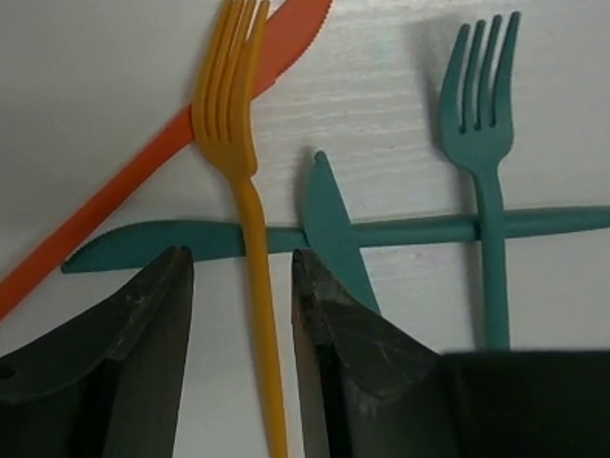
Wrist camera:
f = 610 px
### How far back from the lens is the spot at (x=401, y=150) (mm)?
186 mm

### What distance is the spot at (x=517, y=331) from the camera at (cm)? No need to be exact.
22 cm

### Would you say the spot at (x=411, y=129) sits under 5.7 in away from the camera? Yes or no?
no

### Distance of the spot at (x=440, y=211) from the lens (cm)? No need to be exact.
20 cm

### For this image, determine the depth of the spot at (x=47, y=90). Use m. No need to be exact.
0.16 m

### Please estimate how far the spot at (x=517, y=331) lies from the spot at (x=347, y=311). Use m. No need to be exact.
0.14 m

